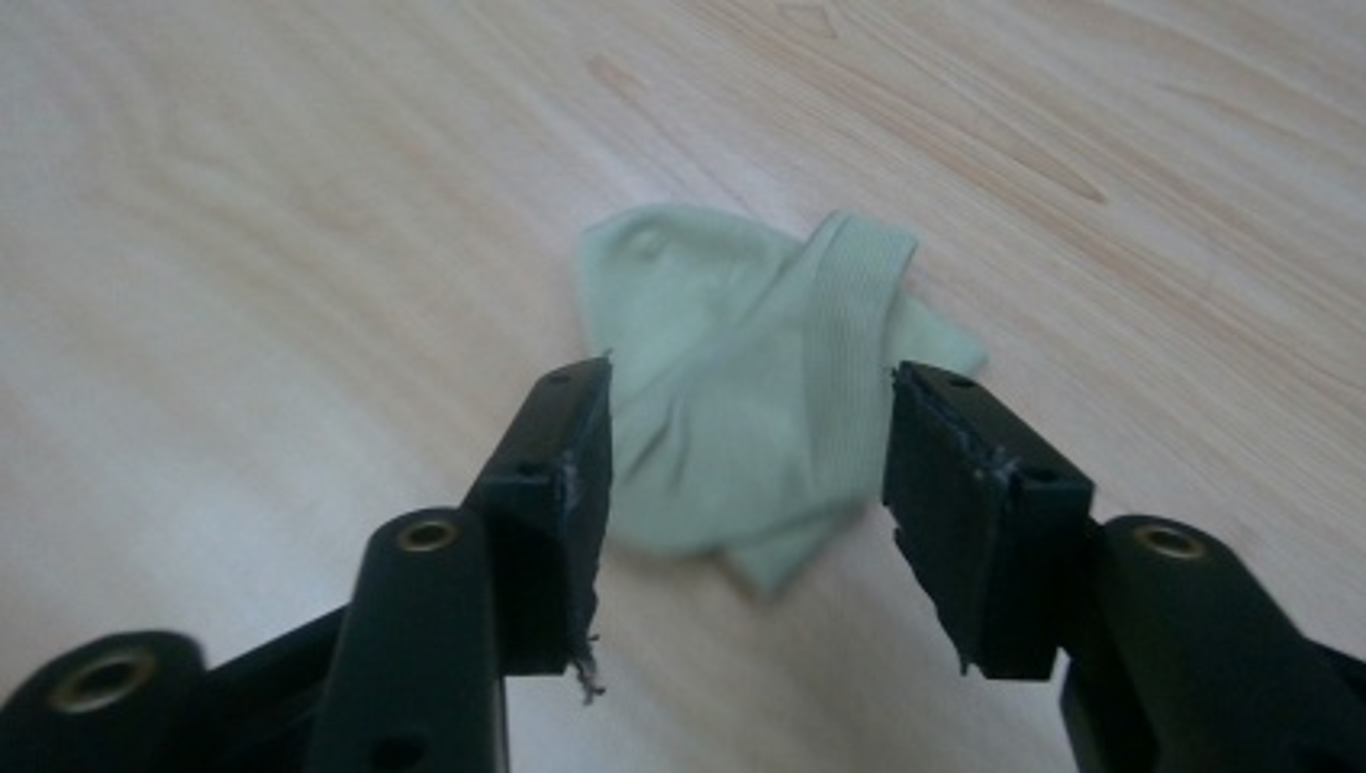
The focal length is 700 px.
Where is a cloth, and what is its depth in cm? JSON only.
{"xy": [755, 326], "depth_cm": 16.7}
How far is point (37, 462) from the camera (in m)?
0.173
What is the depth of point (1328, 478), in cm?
16.5
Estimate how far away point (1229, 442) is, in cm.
16.8
